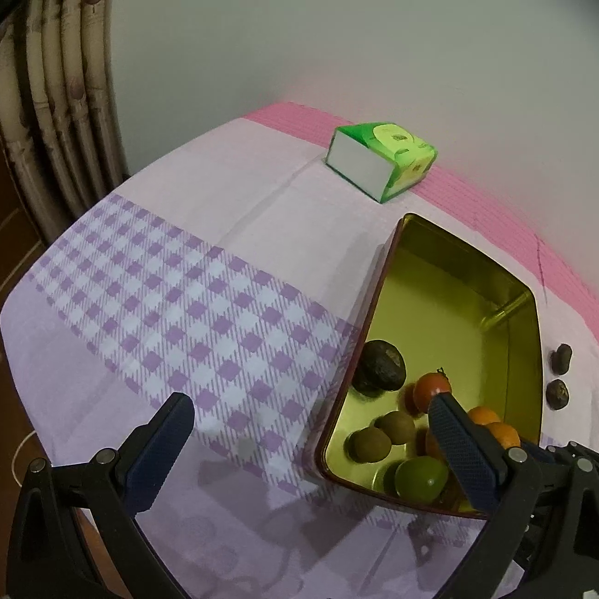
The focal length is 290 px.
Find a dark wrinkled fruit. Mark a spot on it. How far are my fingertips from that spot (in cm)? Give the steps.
Where the fingertips would meet: pixel (311, 387), depth: about 13.1 cm
Dark wrinkled fruit: pixel (381, 367), depth: about 18.0 cm
Forward = object depth - fingertip depth = 18.0 - 13.1 = 4.9 cm
Right of the fingertips: about 4.6 cm
Down from the fingertips: about 0.1 cm
Total distance = sqrt(forward^2 + right^2 + down^2) = sqrt(4.9^2 + 4.6^2 + 0.1^2) = 6.7 cm
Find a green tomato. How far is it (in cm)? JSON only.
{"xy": [422, 477], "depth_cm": 14.7}
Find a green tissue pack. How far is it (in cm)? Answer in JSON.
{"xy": [378, 156], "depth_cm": 28.0}
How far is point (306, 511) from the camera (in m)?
0.153
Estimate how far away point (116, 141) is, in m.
0.689
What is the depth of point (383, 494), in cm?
12.7
